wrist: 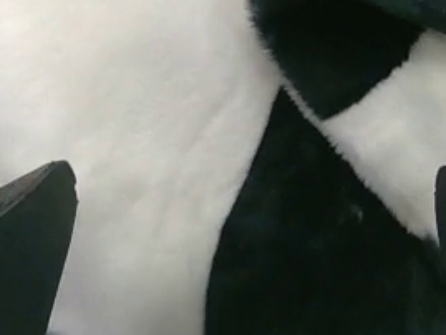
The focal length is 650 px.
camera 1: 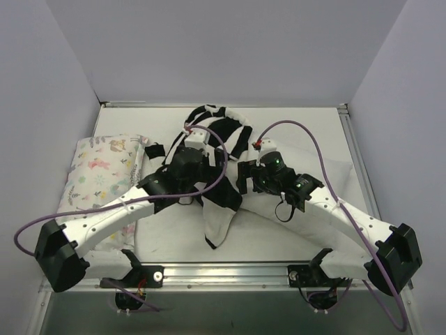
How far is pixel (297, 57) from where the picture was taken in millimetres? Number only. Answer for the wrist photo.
161
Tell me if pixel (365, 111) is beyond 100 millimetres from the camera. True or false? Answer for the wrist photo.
True
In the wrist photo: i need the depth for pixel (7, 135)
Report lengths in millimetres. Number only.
173
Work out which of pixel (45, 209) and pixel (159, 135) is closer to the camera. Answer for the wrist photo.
pixel (45, 209)
